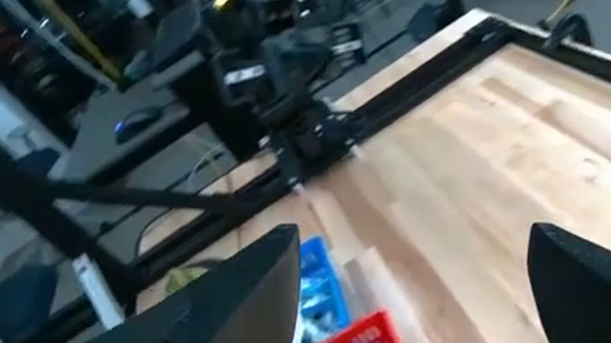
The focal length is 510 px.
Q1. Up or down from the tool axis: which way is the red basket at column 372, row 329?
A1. down

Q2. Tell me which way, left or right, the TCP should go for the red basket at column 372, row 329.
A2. left

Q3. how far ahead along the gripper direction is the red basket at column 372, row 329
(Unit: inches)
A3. 11.5

